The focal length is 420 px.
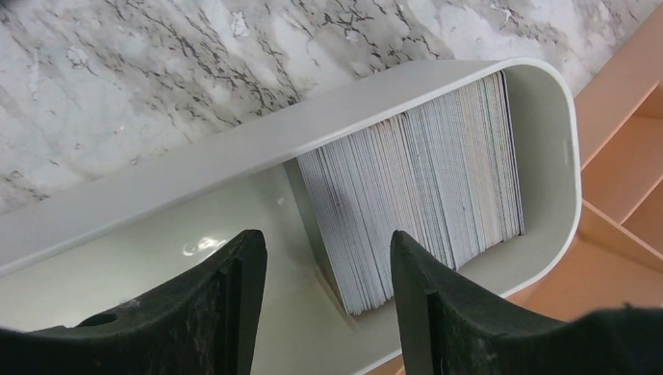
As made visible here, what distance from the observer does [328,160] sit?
162mm

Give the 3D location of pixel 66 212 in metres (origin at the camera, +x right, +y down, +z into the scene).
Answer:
(-0.095, 0.009, 0.150)

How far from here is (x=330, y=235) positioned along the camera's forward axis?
0.566 ft

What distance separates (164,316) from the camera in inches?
2.89

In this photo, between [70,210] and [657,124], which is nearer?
[70,210]

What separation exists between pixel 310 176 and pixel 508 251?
0.110m

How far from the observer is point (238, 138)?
175 mm

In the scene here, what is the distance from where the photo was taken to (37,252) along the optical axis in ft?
0.385

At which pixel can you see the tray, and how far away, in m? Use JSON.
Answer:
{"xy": [171, 178], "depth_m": 0.148}

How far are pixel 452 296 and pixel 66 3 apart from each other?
7.19 inches

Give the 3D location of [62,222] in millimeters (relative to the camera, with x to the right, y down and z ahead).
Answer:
(-89, 12, 139)

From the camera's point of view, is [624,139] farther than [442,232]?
Yes

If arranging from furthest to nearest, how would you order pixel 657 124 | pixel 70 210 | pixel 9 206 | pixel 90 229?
pixel 657 124 → pixel 9 206 → pixel 70 210 → pixel 90 229

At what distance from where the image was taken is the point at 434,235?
19.0 centimetres

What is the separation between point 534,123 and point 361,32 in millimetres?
94

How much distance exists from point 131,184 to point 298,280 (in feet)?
0.348

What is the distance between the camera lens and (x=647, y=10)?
268 millimetres

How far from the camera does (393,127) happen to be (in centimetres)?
16.7
